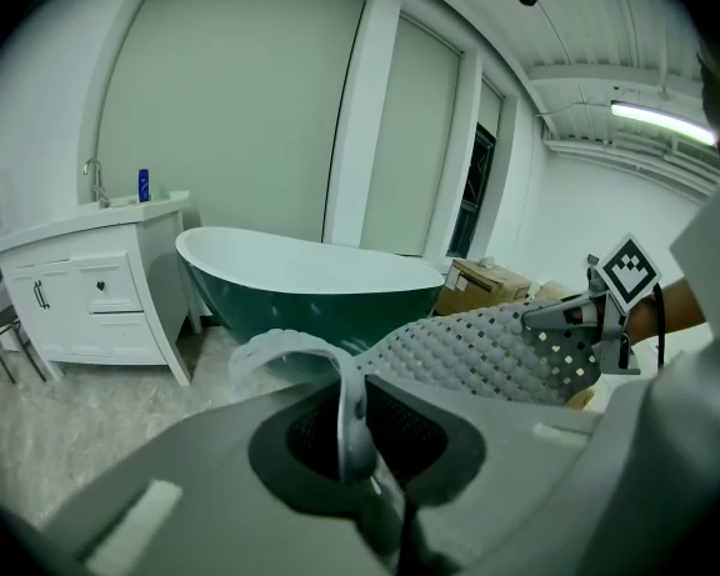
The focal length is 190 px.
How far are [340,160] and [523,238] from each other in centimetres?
267.9

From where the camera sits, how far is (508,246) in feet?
6.664

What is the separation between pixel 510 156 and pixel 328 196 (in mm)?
1950

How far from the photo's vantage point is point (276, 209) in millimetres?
1056

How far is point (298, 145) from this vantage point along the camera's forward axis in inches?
36.64

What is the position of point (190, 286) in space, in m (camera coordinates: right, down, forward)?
(-0.961, -0.002, 0.859)

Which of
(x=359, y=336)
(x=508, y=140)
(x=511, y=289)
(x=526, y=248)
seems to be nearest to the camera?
(x=359, y=336)

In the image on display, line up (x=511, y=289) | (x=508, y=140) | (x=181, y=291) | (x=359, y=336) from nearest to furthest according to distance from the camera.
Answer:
(x=359, y=336) → (x=181, y=291) → (x=511, y=289) → (x=508, y=140)

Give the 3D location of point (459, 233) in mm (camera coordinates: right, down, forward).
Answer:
(1153, -633, 2005)

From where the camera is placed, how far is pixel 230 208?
3.038 feet

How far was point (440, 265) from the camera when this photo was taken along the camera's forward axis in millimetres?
1594

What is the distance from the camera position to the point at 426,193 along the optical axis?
1425 mm

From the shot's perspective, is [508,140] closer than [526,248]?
Yes

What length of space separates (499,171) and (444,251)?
1.178 meters

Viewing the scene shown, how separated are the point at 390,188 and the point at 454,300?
3.194 ft

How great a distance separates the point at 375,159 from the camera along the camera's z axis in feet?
3.705

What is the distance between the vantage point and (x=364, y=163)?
1.003 m

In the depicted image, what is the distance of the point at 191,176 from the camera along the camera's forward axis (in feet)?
2.426

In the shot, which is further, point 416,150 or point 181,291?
point 416,150

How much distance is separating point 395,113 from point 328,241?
103.5 centimetres

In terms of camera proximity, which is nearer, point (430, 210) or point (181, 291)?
point (181, 291)

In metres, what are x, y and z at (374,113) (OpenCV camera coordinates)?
(0.090, -1.037, 0.875)

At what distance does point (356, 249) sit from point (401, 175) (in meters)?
0.683
